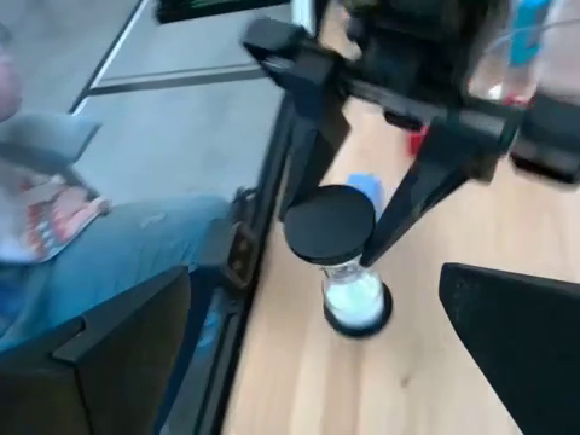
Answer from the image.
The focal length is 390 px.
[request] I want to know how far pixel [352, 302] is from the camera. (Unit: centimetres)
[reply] 25.4 cm
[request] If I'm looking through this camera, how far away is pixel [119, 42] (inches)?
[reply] 99.8 in
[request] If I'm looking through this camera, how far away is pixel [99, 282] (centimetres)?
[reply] 69.1 cm
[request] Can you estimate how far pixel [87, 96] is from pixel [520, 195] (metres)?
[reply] 2.479 m
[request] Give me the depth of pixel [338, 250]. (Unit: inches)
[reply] 7.6 in
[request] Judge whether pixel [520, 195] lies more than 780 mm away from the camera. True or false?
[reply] False
